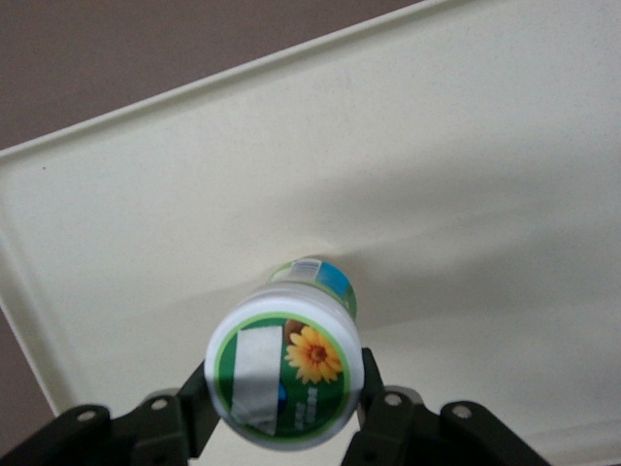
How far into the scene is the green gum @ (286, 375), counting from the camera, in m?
0.124m
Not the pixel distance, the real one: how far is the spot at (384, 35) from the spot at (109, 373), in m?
0.261m
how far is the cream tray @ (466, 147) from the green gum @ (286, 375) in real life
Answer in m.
0.146m
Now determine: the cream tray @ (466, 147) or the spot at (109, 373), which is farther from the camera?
The spot at (109, 373)
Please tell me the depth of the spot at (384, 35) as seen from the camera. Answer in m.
0.186m
